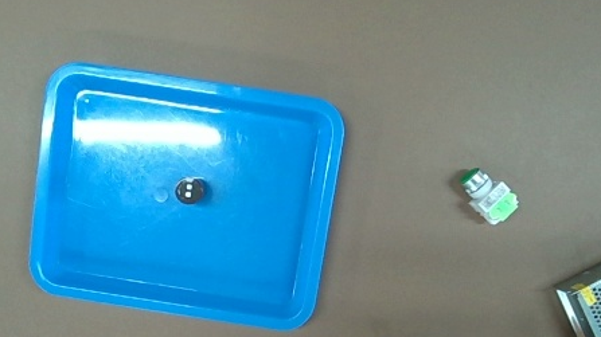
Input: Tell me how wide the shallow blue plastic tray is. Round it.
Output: 33 cm
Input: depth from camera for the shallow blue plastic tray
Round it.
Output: 62 cm
